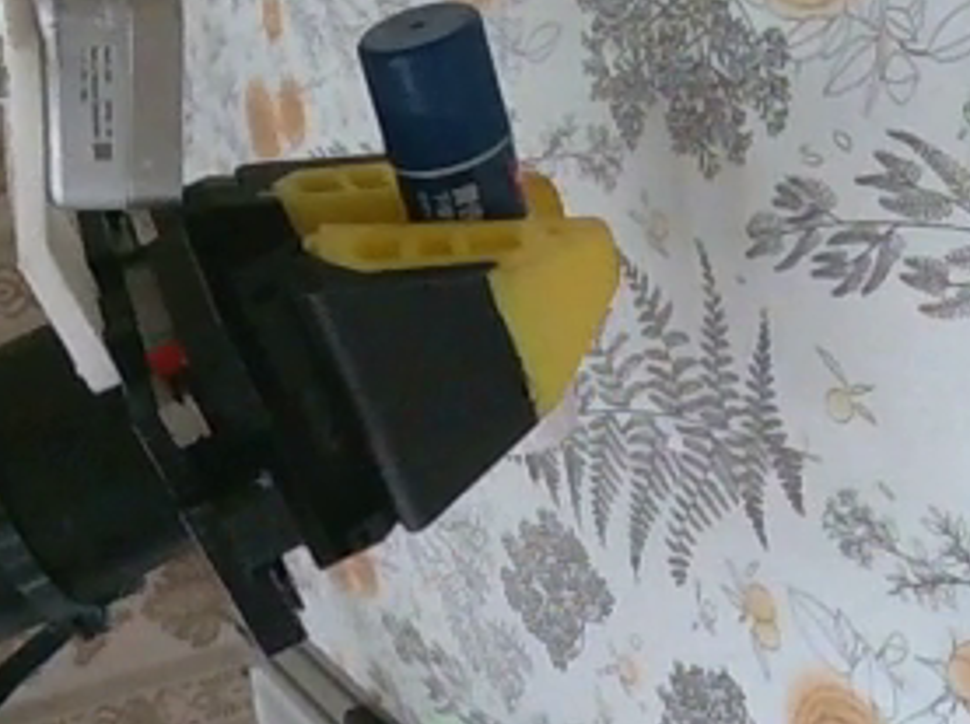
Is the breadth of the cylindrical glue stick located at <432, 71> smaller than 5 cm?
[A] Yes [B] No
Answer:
A
